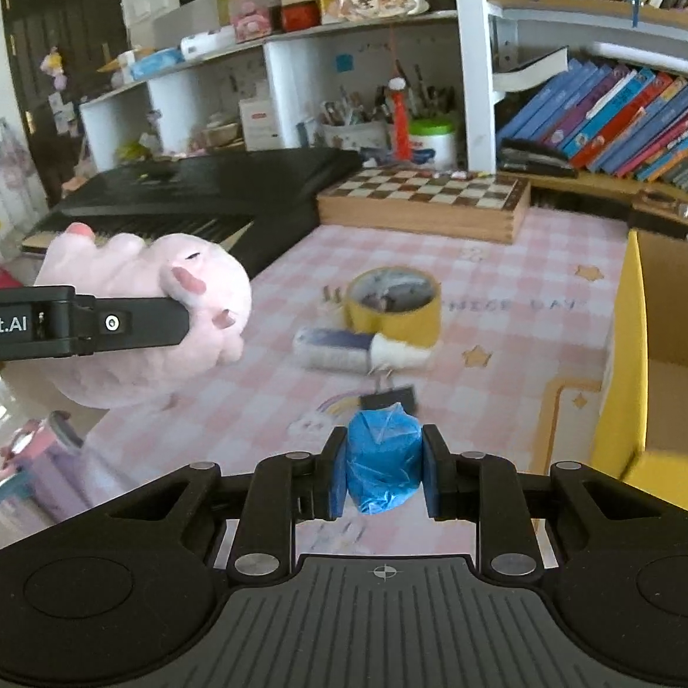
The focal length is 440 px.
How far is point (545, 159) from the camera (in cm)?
62.9
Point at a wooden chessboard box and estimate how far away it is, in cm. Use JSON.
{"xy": [426, 200], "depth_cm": 55.6}
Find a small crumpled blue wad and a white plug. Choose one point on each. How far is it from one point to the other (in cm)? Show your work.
Small crumpled blue wad: at (382, 464), depth ≈ 11.8 cm
White plug: at (331, 311), depth ≈ 40.9 cm
Difference across the image ≈ 7.6 cm
Depth difference = 40.9 − 11.8 = 29.1 cm
Total distance = √(difference across the image² + depth difference²) = √(7.6² + 29.1²) = 30.1 cm
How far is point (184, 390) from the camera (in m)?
0.372
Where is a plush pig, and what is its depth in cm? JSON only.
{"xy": [150, 290], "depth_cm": 15.0}
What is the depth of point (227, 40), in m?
0.749
